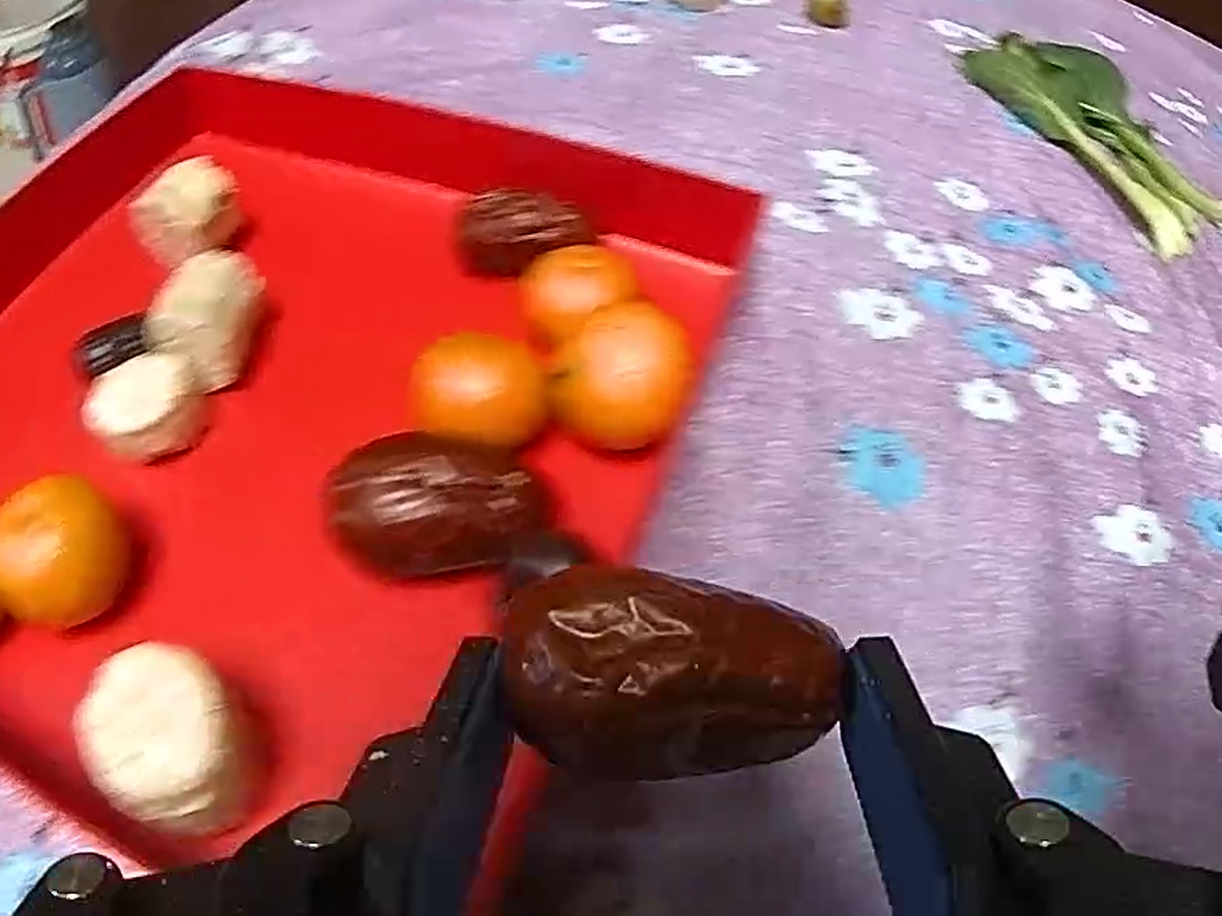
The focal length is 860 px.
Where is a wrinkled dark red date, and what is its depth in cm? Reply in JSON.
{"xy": [508, 228], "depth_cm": 24.5}
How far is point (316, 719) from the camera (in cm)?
16.6
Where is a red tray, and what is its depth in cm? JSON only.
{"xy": [352, 185], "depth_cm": 28.1}
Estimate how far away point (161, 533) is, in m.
0.186
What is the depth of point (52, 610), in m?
0.149
